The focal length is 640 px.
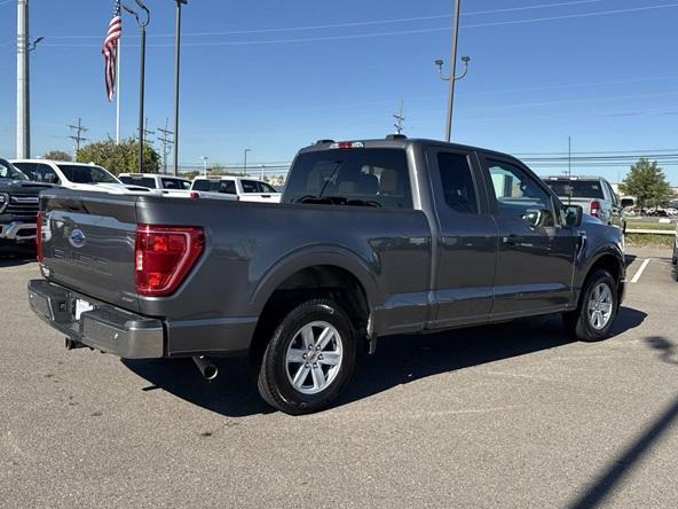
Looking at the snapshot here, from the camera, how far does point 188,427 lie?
4.12 m

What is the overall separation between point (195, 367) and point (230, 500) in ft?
7.60

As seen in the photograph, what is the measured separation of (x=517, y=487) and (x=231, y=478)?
5.03ft

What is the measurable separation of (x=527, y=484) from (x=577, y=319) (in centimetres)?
369

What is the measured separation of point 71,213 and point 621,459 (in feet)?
12.7

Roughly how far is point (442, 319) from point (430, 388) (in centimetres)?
56

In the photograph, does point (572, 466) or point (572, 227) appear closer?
point (572, 466)

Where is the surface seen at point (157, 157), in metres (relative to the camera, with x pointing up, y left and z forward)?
(9.68, 18.17, 63.89)

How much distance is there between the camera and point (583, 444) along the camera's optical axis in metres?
4.10

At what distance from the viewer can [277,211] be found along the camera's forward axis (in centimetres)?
408

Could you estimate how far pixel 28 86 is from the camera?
2237cm

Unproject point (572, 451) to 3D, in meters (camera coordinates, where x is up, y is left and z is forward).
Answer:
(-1.21, -1.44, 3.98)

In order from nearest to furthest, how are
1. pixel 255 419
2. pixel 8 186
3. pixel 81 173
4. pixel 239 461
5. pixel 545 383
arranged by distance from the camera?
pixel 239 461 < pixel 255 419 < pixel 545 383 < pixel 8 186 < pixel 81 173

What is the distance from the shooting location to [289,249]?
4.09m

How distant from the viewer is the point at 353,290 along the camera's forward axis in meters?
4.69

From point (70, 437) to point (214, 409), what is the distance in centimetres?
96

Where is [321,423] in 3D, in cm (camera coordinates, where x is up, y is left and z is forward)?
(-113, 12, 428)

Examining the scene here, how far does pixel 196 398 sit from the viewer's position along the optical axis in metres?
4.65

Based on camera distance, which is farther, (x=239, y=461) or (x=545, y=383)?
(x=545, y=383)

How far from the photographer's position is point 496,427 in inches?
171

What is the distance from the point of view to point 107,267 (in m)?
3.95

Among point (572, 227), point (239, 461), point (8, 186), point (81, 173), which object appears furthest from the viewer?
point (81, 173)

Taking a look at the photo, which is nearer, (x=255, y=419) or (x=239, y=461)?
(x=239, y=461)
